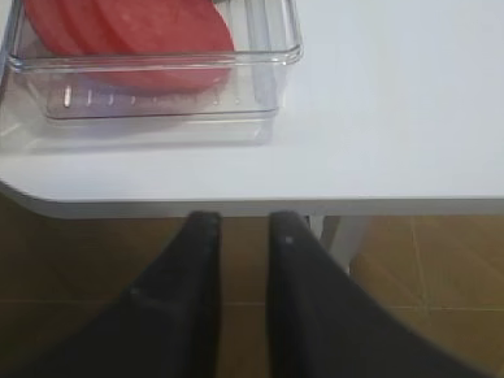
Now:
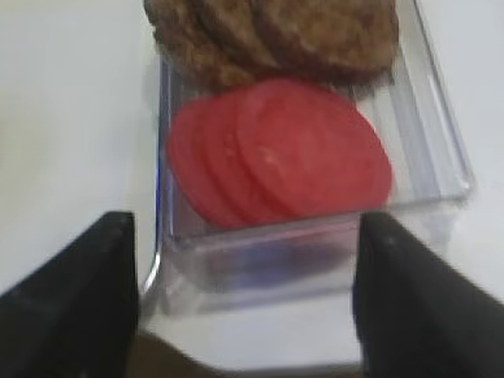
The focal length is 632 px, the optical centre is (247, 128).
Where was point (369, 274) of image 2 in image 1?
on the gripper
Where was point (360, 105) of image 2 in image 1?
[216, 4]
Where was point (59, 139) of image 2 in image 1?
out of view
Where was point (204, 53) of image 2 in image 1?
out of view
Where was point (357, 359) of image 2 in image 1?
[179, 201]
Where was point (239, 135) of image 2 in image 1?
out of view
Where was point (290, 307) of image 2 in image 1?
[123, 157]
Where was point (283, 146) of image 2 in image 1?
[138, 8]
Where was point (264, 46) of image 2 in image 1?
out of view
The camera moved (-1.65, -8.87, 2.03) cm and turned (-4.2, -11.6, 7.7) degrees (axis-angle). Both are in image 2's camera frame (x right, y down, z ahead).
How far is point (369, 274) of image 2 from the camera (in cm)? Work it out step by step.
In image 1: it moves with the camera, so can't triangulate
Depth by eye ≈ 10.8 cm
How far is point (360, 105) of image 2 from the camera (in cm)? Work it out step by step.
In image 1: (216, 4)
Lens distortion: small
Without the rotation = (216, 4) rotated by (4.2, 11.6, -7.7) degrees = (325, -49)
Parallax in y = -49 - 105 = -154 px
Pixels from centre = -49 - 128 = -177 px
Depth = (focal length × move down - pixels from centre × move ahead) / parallax = (632 × (-8.87) - (-177) × 2.03) / (-154) = (-5605.84 - (-359.31)) / (-154) = -5246.53 / (-154) = 34.1 cm
